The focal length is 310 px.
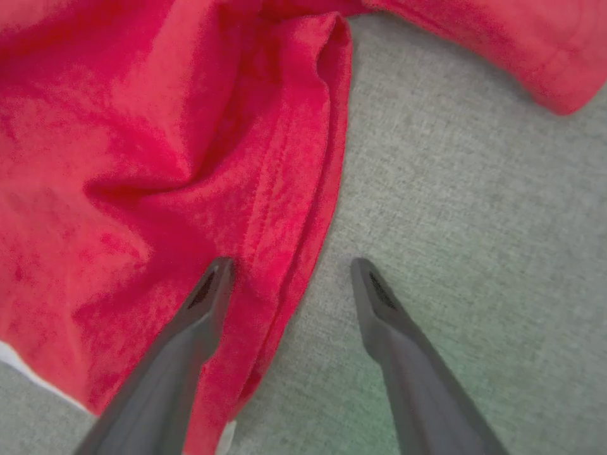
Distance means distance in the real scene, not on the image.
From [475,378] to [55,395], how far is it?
13.7 centimetres

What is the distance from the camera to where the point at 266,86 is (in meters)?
0.099

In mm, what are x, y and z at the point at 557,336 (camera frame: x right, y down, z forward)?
(80, 34, 99)

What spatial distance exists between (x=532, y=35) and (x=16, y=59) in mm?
161

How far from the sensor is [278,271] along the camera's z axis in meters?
0.096

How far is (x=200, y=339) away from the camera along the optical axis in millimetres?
77

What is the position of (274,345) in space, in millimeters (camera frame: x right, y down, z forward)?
(-9, 37, 98)

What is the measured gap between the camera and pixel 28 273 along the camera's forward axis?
3.93 inches

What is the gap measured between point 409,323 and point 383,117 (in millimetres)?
65

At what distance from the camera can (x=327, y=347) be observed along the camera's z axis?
0.322 ft

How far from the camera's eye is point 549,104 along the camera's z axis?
10.0cm

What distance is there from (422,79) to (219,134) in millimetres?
70

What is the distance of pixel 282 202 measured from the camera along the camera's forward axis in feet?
0.316

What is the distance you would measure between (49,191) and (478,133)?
0.451 feet

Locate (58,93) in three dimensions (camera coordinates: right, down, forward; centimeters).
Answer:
(-8.2, -4.5, 9.9)

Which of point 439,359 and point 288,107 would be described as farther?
point 288,107

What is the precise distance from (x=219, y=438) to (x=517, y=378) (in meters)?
0.095

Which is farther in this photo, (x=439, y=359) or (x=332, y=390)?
(x=332, y=390)

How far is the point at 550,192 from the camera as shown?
0.103 meters

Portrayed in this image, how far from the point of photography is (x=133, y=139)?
9.4cm
